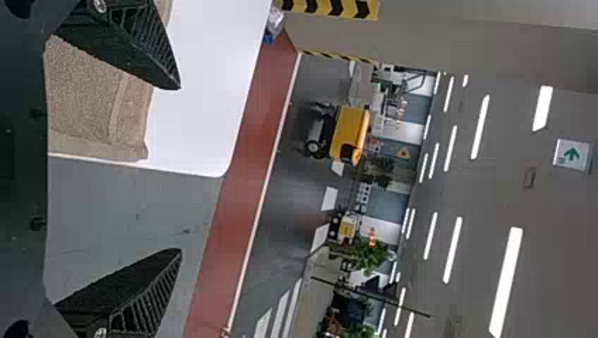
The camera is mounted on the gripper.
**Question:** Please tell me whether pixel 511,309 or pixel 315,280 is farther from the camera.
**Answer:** Pixel 315,280.

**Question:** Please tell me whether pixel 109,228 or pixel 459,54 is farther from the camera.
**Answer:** Pixel 459,54.

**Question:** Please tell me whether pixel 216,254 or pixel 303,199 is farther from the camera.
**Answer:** Pixel 303,199.

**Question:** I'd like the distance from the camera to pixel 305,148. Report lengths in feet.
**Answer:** ~14.0 feet.

